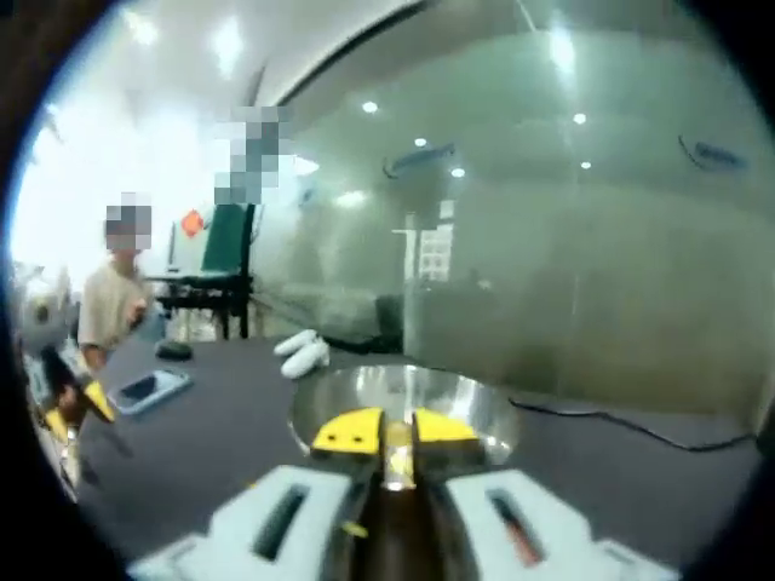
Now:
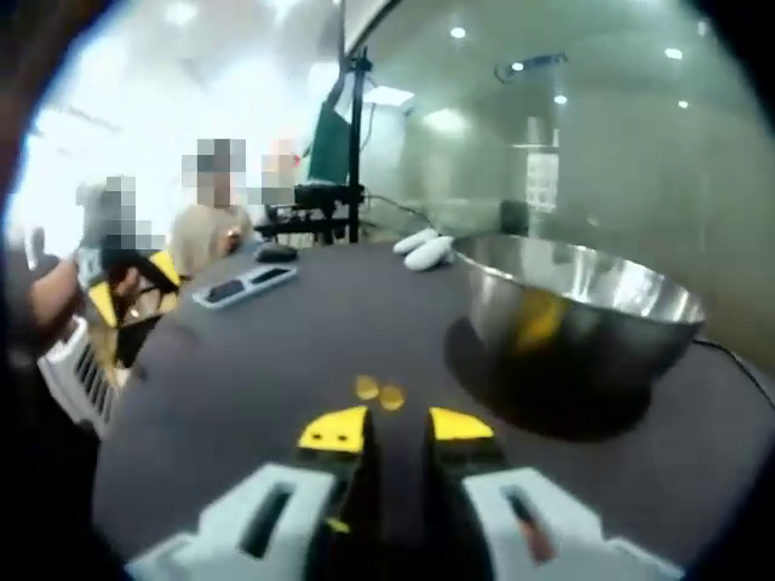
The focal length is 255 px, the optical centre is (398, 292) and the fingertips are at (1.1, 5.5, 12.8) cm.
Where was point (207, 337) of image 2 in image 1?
[129, 443]
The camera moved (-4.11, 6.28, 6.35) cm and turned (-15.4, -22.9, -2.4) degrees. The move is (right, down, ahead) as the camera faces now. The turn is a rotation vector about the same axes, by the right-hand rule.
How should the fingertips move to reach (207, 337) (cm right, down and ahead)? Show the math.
Match in image 1: (129, 443)
Lens distortion: too large to triangulate
Estimated depth ≈ 19.9 cm
Right of the camera ≈ -19.1 cm
Down from the camera ≈ 4.4 cm
From the fingertips = (right, down, depth) - fingertips = (-19.1, 4.4, 19.9) - (1.1, 5.5, 12.8) = (-20.2, -1.1, 7.1) cm
Would the fingertips close on that exact spot? no
